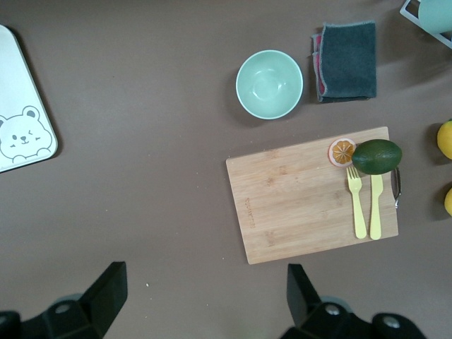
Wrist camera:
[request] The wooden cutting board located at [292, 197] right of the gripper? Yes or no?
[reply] Yes.
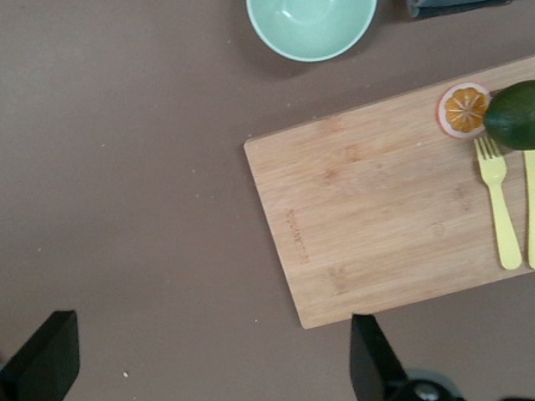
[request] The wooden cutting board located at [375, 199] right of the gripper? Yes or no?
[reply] Yes.
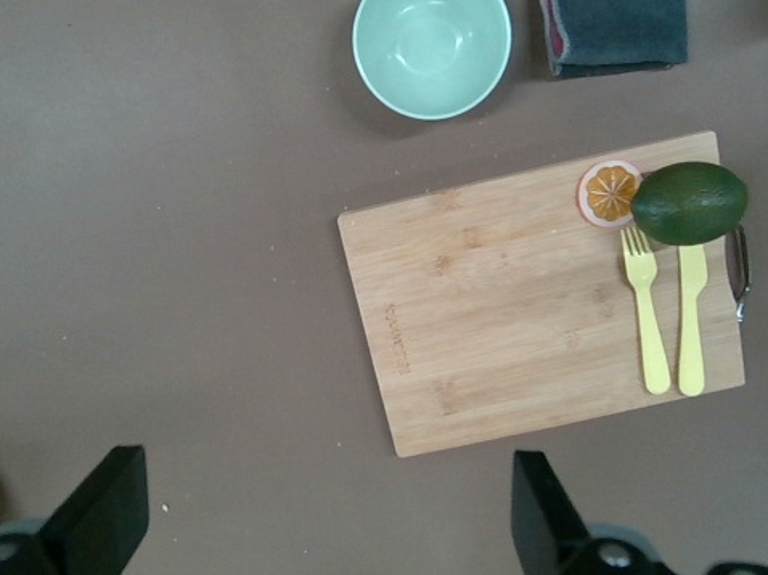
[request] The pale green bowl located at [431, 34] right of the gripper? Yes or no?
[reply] Yes.
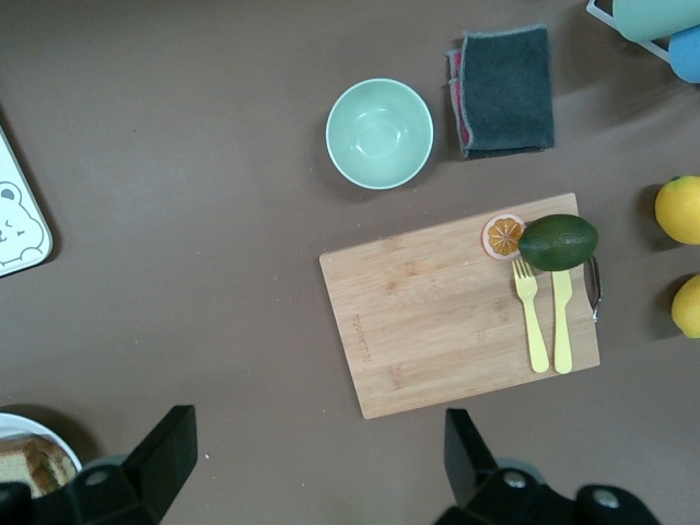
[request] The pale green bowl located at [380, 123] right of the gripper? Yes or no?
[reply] Yes.
